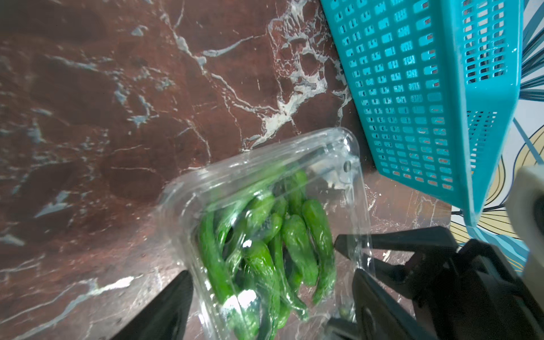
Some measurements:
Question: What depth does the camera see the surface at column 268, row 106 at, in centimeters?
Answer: 17cm or so.

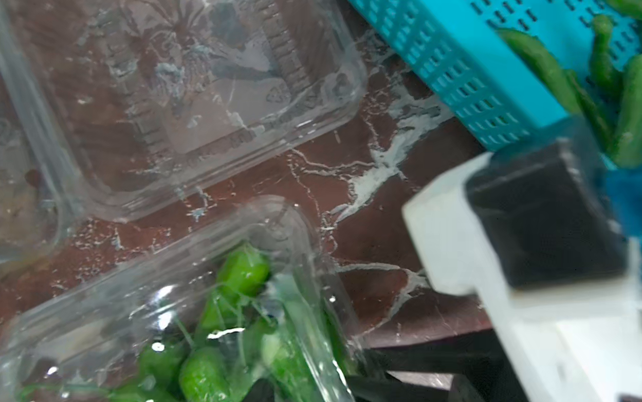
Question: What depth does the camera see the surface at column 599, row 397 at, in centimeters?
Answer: 8cm or so.

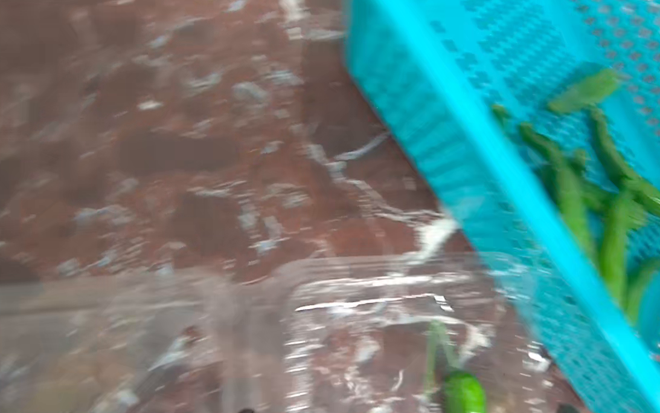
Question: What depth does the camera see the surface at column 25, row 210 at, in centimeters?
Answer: 20cm or so.

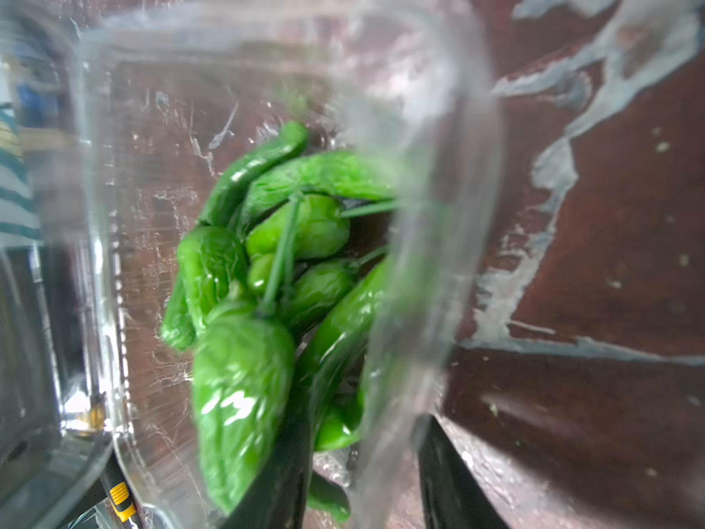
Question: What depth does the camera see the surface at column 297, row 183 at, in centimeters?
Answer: 10cm or so.

